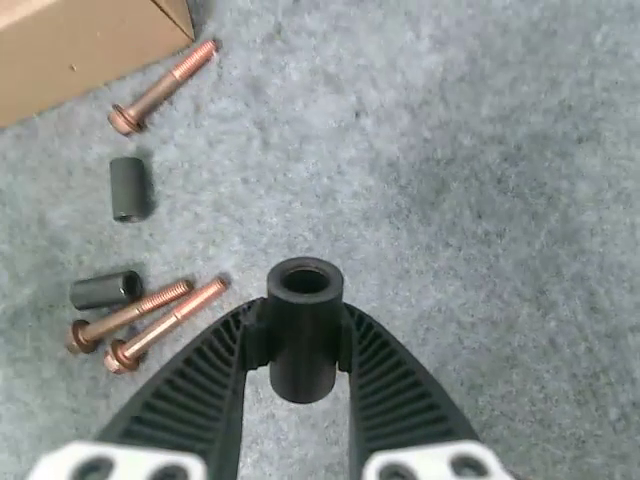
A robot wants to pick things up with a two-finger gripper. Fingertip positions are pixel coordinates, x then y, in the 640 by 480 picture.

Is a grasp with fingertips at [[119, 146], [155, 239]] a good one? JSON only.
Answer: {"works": true}

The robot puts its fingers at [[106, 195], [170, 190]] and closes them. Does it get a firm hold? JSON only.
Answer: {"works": true}

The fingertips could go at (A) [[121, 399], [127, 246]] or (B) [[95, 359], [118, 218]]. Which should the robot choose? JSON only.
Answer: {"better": "A", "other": "blocked"}

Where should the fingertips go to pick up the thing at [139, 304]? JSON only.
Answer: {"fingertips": [[125, 386], [140, 258]]}

